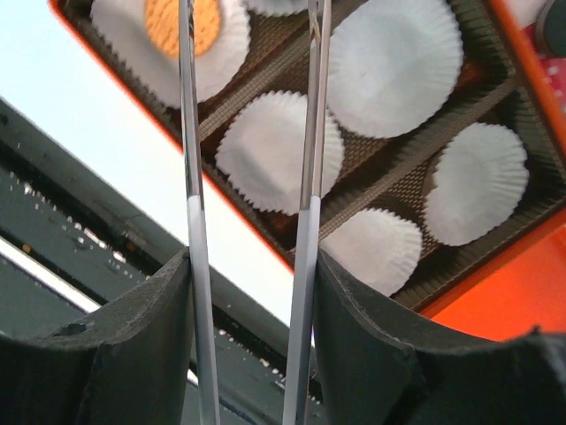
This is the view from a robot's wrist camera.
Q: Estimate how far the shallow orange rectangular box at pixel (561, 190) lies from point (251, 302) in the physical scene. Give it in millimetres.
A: 254 mm.
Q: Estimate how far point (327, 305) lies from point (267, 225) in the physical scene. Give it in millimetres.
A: 164 mm.
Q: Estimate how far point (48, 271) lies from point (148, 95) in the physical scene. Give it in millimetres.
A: 171 mm.
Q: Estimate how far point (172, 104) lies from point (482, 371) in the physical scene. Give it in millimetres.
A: 242 mm.
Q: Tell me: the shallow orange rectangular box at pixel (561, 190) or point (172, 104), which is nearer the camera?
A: Point (172, 104).
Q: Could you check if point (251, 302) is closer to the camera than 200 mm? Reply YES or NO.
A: NO.
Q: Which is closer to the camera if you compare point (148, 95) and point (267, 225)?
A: Point (148, 95).
